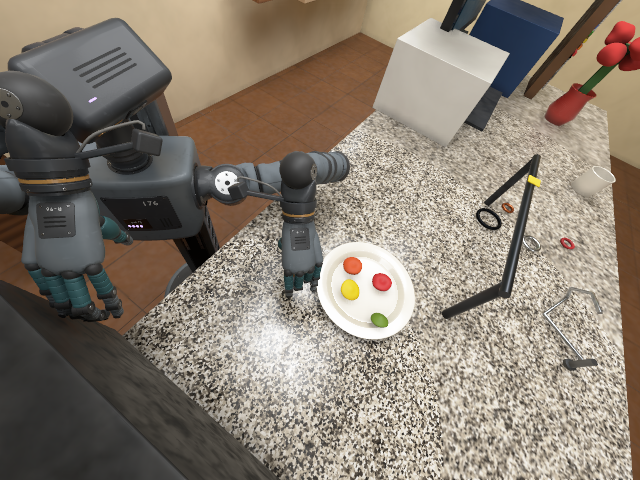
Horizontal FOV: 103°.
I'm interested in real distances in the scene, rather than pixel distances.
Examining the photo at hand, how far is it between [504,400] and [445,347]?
159 millimetres

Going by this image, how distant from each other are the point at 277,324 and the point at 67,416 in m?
0.381

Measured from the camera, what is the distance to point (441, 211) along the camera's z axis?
860mm

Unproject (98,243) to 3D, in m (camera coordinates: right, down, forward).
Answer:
(-0.265, 0.004, 0.305)

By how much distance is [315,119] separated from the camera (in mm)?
2593

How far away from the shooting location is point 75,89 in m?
0.328

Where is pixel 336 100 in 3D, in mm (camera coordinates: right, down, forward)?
(184, -1559, 2844)

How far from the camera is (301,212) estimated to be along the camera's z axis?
432mm

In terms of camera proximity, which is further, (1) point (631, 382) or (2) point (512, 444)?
(1) point (631, 382)

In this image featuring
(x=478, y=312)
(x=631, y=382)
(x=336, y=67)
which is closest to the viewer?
(x=478, y=312)

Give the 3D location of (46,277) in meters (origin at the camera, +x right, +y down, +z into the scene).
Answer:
(-0.313, 0.043, 0.291)

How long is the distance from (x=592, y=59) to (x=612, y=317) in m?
3.801

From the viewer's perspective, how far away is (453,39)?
997 millimetres

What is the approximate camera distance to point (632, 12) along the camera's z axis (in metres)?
2.532

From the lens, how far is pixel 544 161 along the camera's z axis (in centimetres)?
113.9

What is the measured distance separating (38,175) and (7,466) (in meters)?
0.258

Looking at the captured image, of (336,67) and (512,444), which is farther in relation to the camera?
(336,67)

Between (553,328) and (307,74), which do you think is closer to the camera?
(553,328)

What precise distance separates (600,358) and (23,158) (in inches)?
47.01

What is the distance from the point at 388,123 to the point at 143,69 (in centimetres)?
91.9

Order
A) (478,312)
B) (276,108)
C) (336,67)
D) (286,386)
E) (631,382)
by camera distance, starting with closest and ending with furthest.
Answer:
(286,386) → (478,312) → (631,382) → (276,108) → (336,67)

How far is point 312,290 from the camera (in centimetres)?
51.8

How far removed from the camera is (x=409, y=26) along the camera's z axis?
358.0cm
